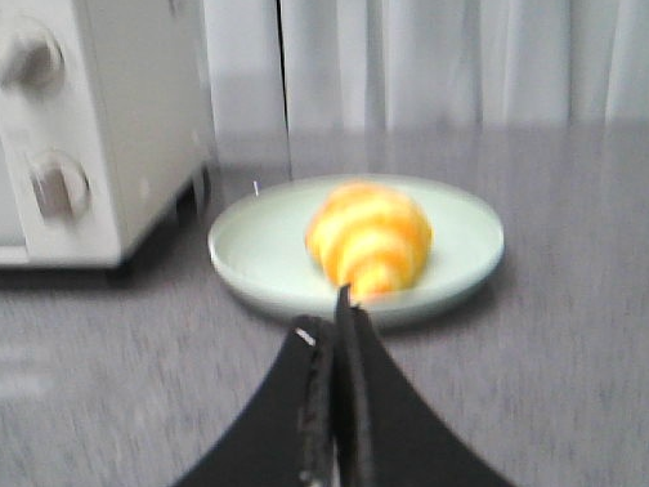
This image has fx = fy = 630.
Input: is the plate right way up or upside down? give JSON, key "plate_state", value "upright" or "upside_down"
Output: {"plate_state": "upright"}
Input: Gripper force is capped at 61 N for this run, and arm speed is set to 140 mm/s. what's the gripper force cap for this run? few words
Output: 61 N
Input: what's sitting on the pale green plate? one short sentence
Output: An orange-yellow croissant-shaped item is on the plate.
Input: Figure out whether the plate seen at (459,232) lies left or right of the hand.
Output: In the photo, the plate seen at (459,232) is found to the right of the gripper.
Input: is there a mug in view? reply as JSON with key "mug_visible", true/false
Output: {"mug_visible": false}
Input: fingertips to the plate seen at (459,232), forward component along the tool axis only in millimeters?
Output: Only counting the approach direction, the plate seen at (459,232) is forward of the fingertip plane by 320 millimeters.
